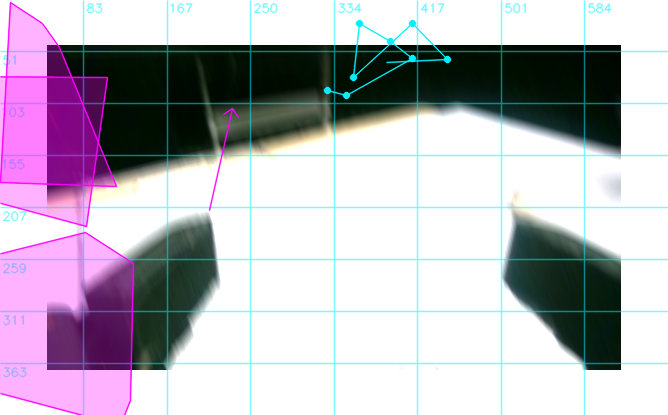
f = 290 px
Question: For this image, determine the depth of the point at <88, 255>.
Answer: It's 7.7 inches away.

